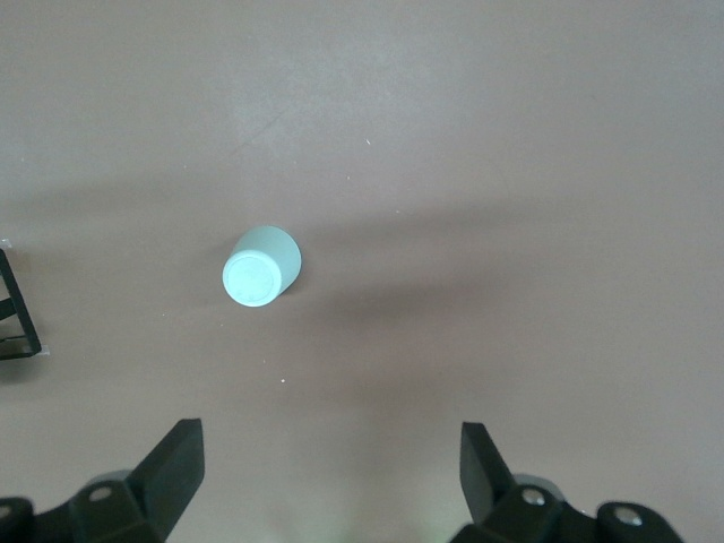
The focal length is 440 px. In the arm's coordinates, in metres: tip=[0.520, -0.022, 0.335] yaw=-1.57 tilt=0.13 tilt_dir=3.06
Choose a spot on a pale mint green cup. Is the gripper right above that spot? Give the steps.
Pale mint green cup: at (264, 267)
Where the gripper would land: (355, 253)
Gap right in the image ~ -0.084 m
Gap up in the image ~ 0.003 m
Image right, in the arm's axes = (cos(yaw), sin(yaw)) = (cos(-1.57), sin(-1.57)) = (0.001, -1.000)
Image up, in the arm's axes = (-sin(yaw), cos(yaw)) = (1.000, 0.001)
Move = gap right * image right + gap up * image up = -0.084 * (0.001, -1.000) + 0.003 * (1.000, 0.001) = (0.003, 0.084) m
Goal = tip + move = (0.520, -0.022) + (0.003, 0.084) = (0.523, 0.062) m
Distance to move = sqrt(0.003**2 + 0.084**2) = 0.084 m
Lined up (within 0.02 m)? 0.084 >= 0.02, so no
